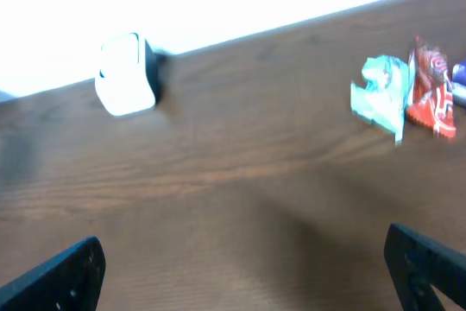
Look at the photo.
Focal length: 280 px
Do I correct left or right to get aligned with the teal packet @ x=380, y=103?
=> Right
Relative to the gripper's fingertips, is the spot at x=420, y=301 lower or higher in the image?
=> Lower
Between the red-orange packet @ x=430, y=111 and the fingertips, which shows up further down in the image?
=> The fingertips
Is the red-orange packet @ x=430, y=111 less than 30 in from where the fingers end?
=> Yes
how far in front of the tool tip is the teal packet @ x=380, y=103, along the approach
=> Roughly 8.9 in
